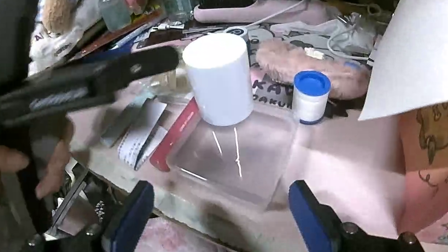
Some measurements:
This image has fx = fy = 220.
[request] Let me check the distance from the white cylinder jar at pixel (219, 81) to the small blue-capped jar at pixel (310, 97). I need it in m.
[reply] 0.072
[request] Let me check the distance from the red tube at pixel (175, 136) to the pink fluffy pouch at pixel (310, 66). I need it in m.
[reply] 0.125
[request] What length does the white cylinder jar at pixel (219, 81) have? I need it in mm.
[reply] 63
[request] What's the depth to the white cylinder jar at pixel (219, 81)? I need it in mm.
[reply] 125
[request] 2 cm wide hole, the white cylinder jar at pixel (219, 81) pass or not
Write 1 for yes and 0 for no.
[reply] 0
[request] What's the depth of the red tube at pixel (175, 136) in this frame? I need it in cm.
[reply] 17.0
